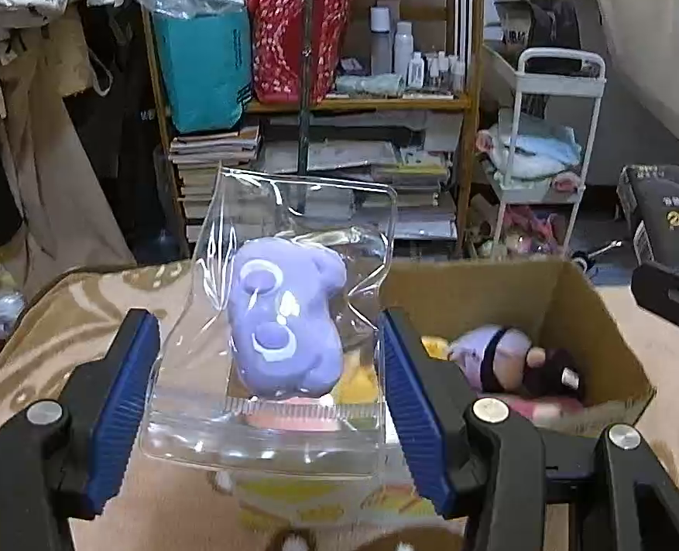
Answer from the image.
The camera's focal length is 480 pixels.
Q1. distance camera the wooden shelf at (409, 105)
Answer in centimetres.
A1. 95.5

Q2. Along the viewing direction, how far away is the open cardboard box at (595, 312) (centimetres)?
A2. 30.5

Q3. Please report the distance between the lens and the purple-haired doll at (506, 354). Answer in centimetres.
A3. 32.2

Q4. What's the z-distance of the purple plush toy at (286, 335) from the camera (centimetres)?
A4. 11.3

